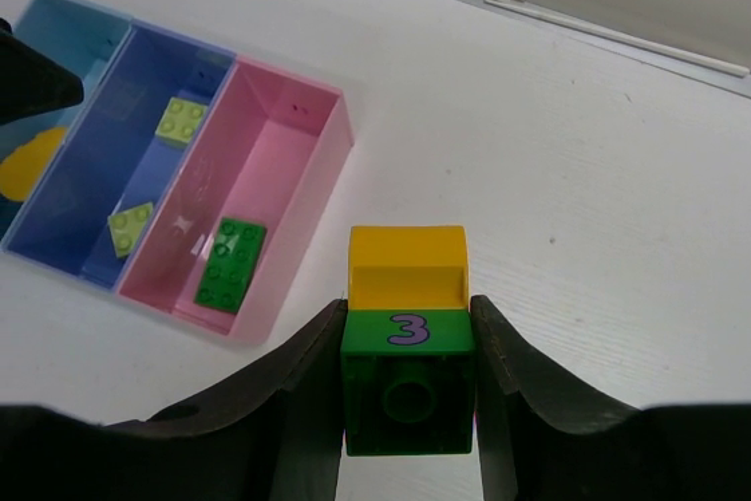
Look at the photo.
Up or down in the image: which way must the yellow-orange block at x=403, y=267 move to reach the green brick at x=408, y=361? down
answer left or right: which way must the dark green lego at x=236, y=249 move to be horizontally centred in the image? right
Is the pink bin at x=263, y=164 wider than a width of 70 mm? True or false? true
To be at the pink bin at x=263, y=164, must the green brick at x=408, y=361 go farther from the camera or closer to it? farther
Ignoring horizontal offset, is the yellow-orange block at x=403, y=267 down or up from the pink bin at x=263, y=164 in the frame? down
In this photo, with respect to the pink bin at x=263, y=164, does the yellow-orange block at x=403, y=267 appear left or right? right
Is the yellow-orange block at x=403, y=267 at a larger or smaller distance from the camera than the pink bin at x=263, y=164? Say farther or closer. closer
